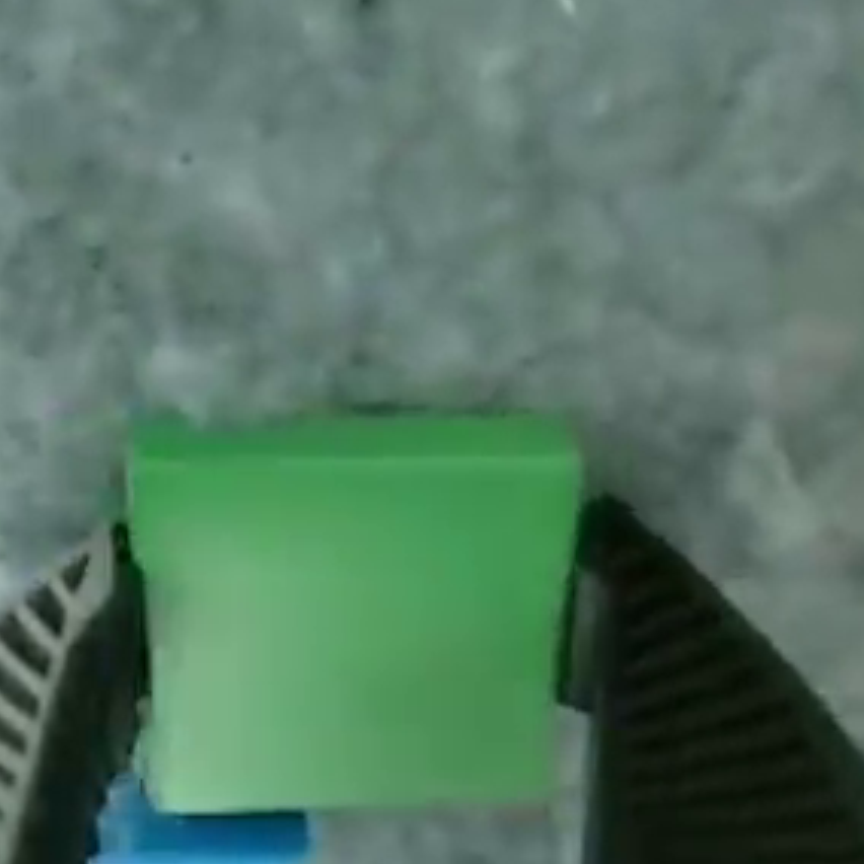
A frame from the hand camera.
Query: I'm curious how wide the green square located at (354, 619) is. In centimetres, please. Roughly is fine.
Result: 4 cm
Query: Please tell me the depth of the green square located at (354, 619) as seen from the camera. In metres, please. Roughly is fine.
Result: 0.12 m
